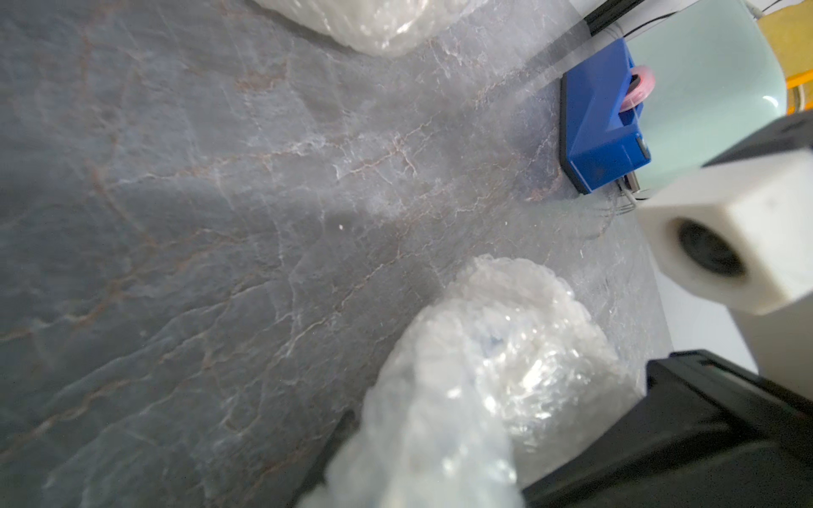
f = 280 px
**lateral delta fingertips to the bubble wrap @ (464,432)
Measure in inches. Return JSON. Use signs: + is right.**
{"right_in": 0.6}

